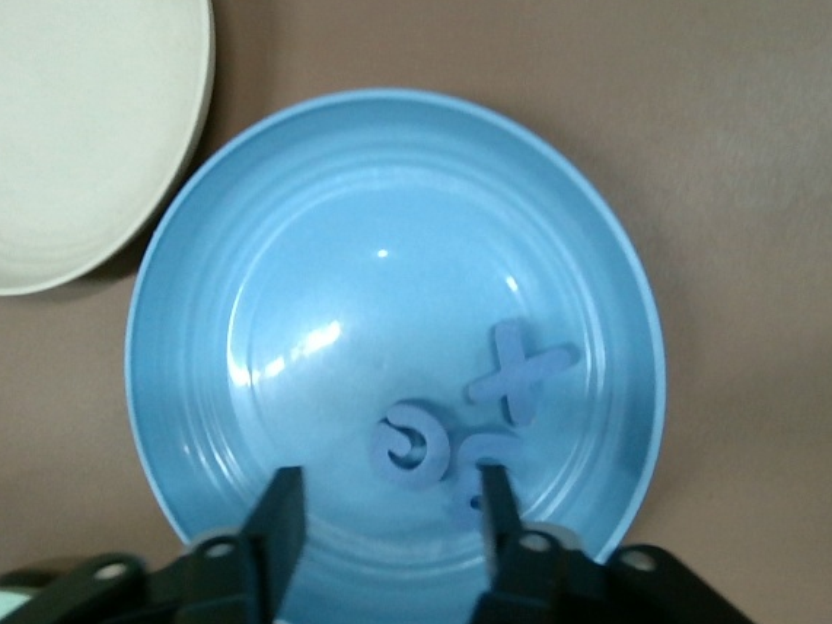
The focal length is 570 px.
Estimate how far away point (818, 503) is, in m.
0.190
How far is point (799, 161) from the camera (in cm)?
19.0
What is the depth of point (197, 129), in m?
0.221
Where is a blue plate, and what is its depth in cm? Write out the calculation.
Pixel: (385, 252)
Edges: (127, 361), (663, 361)
Size in the image = 663 − 127 = 536 px
Actual size ≈ 20.0 cm
Distance from the camera = focal length × actual size / size in the image = 570 × 20.0 / 536 = 21.3 cm
